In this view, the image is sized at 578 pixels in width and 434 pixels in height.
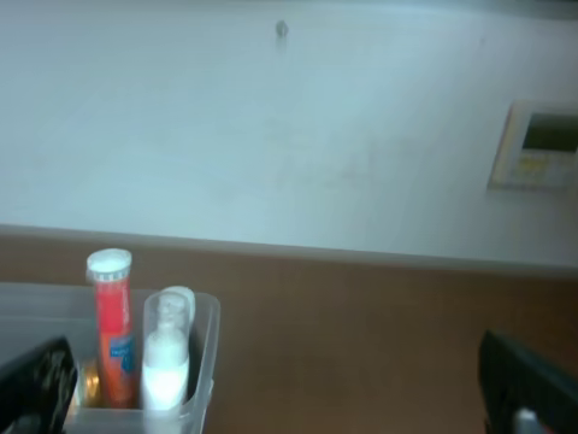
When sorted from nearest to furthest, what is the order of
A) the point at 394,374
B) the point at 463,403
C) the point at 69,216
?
1. the point at 463,403
2. the point at 394,374
3. the point at 69,216

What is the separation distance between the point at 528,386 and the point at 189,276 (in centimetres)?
51.4

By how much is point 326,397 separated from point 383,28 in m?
0.471

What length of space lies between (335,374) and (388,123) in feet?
1.202

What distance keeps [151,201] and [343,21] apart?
0.401 metres

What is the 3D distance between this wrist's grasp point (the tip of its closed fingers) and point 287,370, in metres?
0.338

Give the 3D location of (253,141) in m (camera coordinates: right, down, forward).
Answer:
(-0.056, -0.116, 0.599)

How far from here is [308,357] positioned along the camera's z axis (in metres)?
0.428

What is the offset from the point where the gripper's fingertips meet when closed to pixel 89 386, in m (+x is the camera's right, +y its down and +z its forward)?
(-0.160, 0.107, 0.220)

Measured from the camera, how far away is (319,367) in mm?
417

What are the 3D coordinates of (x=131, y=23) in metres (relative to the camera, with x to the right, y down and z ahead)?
(-0.221, -0.272, 0.530)

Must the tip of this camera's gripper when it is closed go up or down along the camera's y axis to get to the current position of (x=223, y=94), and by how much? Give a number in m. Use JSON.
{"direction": "up", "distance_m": 0.215}

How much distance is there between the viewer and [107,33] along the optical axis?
53.4 cm

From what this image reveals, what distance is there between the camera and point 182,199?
0.634 meters

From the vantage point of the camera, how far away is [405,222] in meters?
0.655

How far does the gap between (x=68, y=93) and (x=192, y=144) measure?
0.200 metres

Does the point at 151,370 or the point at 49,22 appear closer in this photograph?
the point at 151,370

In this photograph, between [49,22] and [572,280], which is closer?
[49,22]

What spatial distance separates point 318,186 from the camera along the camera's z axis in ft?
2.061

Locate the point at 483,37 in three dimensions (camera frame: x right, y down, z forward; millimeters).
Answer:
(265, -245, 550)

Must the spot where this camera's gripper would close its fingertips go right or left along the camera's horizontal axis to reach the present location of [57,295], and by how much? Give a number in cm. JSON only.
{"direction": "left", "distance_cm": 20.0}

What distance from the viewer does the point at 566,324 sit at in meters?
0.534

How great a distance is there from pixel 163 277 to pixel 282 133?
0.277m

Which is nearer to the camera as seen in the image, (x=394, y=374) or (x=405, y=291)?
(x=394, y=374)

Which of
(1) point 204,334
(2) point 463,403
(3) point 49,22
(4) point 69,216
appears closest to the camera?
(1) point 204,334

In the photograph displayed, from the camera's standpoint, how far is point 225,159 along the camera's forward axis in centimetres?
60.9

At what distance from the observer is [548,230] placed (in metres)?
0.664
